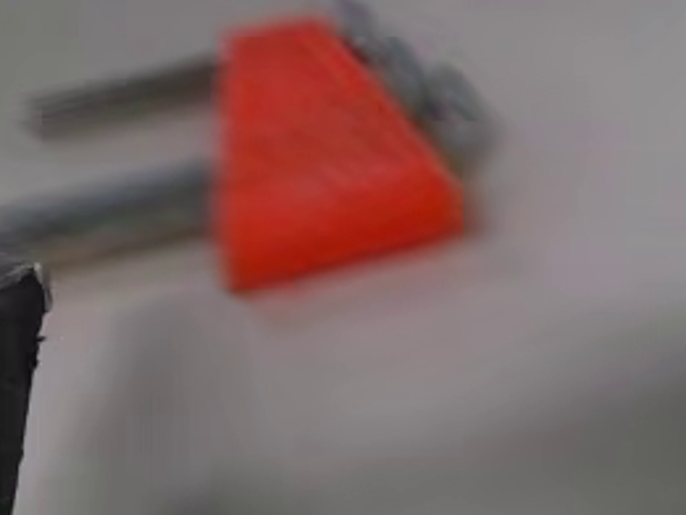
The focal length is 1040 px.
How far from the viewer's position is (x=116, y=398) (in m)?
0.112

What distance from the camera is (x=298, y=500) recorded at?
4.04 inches

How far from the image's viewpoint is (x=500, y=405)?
10.7cm

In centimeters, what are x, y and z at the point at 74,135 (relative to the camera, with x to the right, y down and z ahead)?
(-3.7, -1.7, 14.3)

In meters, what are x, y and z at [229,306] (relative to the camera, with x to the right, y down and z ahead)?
(-0.013, 0.006, 0.120)

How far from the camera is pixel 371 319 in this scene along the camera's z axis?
0.117 metres

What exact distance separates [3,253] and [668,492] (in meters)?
0.082

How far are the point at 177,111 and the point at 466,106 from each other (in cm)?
4.0

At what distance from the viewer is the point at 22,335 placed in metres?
0.093

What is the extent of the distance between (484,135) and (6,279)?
6.7 cm

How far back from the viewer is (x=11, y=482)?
3.51 inches

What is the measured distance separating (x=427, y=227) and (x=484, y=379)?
0.022 metres

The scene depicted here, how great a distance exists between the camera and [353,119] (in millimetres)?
132

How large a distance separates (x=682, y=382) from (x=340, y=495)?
0.114 feet

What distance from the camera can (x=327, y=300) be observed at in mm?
119

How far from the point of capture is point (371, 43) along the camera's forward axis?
0.149m

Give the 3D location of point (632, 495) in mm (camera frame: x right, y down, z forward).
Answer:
(26, 22, 96)
